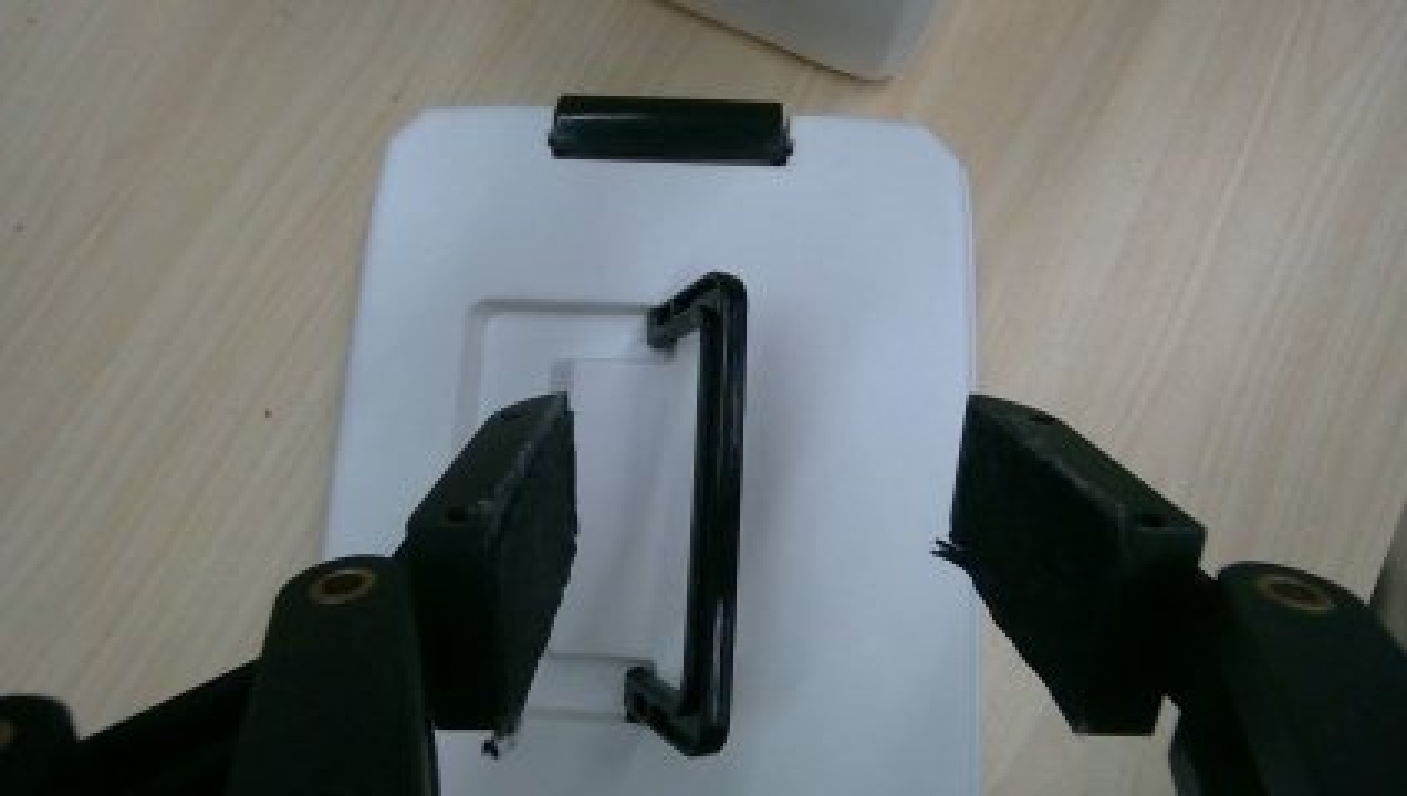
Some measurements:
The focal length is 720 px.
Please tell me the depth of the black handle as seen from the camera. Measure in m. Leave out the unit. 0.147
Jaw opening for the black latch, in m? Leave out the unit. 0.019
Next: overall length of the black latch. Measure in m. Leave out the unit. 0.068
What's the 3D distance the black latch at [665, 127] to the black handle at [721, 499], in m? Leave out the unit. 0.116
